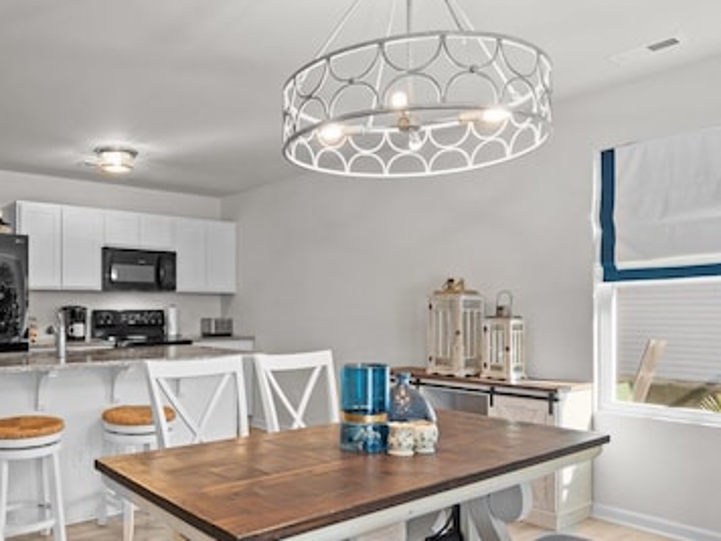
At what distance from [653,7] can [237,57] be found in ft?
6.04

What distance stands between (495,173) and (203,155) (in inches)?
89.6

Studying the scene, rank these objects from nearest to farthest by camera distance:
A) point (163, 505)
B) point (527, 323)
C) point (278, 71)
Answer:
point (163, 505)
point (278, 71)
point (527, 323)

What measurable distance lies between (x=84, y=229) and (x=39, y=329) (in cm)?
102

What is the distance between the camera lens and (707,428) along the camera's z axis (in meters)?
3.47

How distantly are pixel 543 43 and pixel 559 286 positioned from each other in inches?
57.6

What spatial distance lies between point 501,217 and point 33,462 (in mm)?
3288

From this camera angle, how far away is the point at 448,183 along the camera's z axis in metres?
4.55

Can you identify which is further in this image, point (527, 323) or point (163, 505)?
point (527, 323)

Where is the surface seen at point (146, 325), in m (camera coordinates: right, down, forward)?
(-2.20, 0.56, 5.85)

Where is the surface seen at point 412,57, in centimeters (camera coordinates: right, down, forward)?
(23, -107, 322)

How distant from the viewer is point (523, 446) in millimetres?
2034

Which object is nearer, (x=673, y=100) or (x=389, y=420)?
(x=389, y=420)

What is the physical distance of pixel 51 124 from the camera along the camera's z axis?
3.88m

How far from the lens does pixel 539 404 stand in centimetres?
362

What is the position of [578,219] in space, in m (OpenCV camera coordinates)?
(1.25, -0.29, 3.91)

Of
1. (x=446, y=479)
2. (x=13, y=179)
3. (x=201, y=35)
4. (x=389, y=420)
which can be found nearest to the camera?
(x=446, y=479)

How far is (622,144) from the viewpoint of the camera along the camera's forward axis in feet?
12.4

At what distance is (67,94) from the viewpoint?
3.39 meters

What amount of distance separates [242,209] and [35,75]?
11.2 ft

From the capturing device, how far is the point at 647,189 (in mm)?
3670

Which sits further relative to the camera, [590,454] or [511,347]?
[511,347]

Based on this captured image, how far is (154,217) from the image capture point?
5.75 metres
